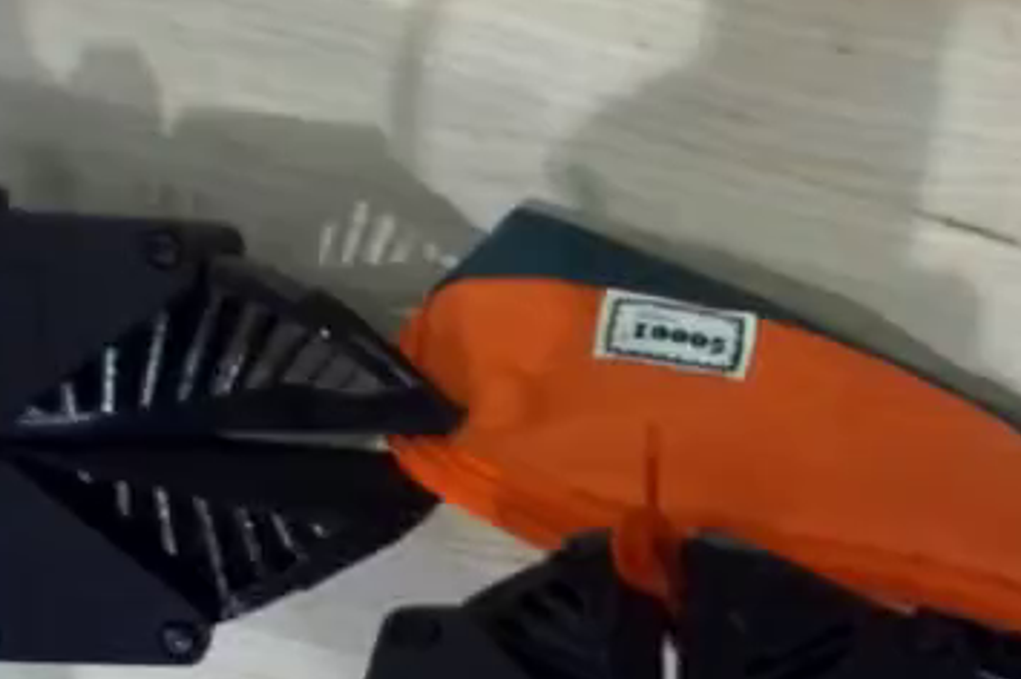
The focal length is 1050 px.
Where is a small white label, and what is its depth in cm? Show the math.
Pixel: (662, 332)
Endpoints: (598, 322), (752, 346)
Size in the image = √((752 - 598)² + (346 - 322)²) = 156 px
Real size ≈ 3.7 cm
Distance from the camera = focal length · real size / size in the image = 1050 · 3.7 / 156 = 24.9 cm
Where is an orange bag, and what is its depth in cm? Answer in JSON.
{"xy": [674, 418], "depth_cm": 23.9}
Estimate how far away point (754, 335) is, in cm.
25.4
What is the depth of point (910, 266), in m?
0.29
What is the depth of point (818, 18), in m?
0.26
